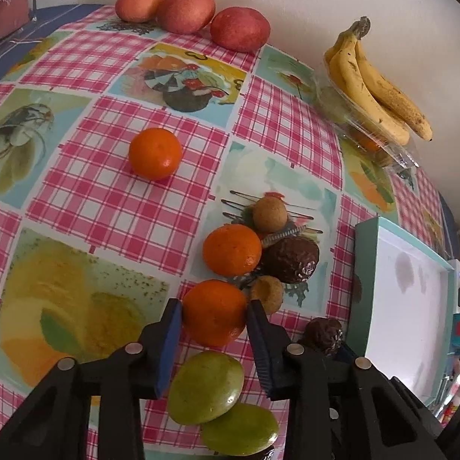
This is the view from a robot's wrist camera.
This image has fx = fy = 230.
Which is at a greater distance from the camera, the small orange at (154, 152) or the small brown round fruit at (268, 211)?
the small brown round fruit
